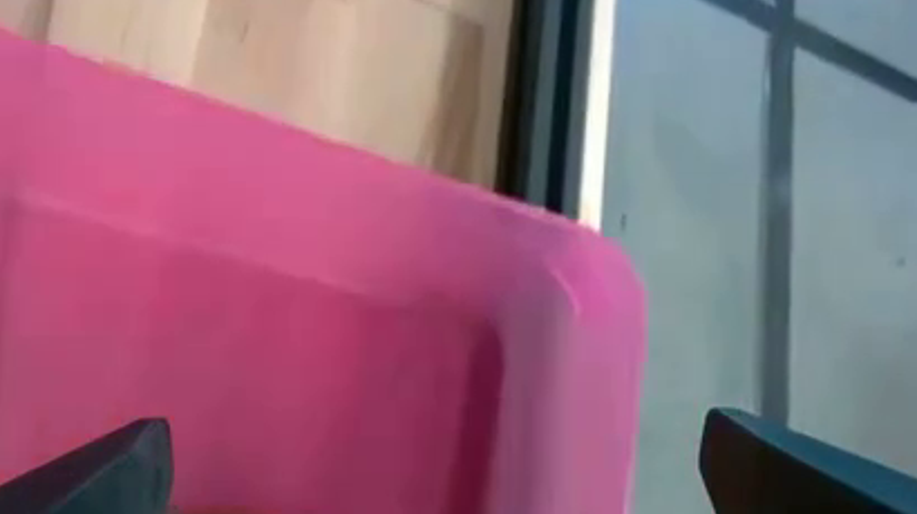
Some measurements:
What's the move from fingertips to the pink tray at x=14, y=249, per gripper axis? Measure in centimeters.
10.2 cm left; 1.1 cm up; 8.0 cm forward
